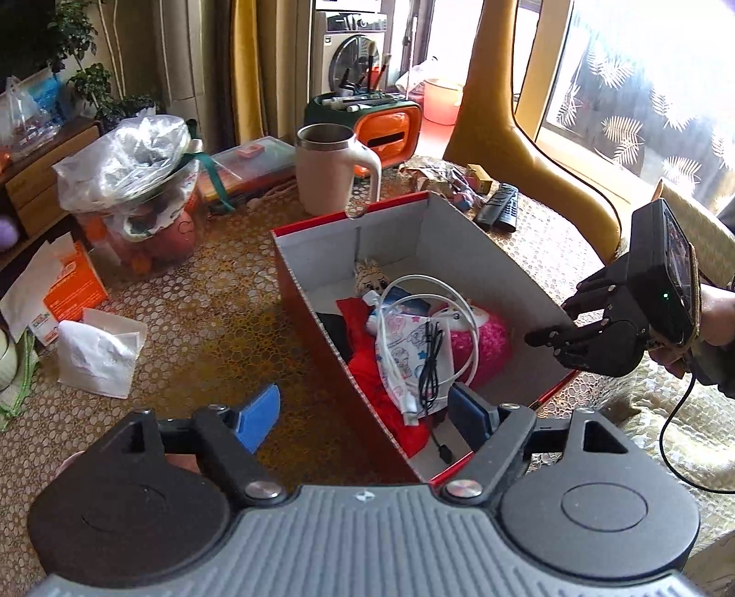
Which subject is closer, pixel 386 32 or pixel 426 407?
pixel 426 407

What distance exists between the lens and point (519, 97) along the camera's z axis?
97.6 centimetres

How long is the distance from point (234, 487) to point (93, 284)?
1.522 ft

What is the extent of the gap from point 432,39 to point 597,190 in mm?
2462

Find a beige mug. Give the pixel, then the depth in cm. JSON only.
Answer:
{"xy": [333, 170], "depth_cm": 46.8}

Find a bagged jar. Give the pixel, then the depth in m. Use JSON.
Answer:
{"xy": [138, 193], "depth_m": 0.324}

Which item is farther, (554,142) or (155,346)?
(554,142)

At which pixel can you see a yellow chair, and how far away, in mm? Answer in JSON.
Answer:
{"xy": [528, 152], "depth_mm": 896}

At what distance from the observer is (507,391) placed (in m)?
0.35

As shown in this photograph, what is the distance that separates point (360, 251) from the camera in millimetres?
428

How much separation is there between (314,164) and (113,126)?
1344 mm

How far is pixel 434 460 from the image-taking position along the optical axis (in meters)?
0.30

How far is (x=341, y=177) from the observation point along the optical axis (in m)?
0.48

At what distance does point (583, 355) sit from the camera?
0.24 m

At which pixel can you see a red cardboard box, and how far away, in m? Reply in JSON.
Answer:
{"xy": [299, 294], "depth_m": 0.296}

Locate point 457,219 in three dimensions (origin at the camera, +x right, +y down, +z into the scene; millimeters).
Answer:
(110, -102, 389)

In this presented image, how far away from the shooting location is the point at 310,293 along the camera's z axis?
1.398ft

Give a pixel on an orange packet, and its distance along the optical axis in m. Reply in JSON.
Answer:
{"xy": [74, 285], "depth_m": 0.334}

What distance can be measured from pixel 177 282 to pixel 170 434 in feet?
1.34

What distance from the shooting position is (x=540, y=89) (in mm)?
907

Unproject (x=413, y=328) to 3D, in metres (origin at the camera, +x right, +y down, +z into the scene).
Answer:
(0.045, 0.021, 0.317)
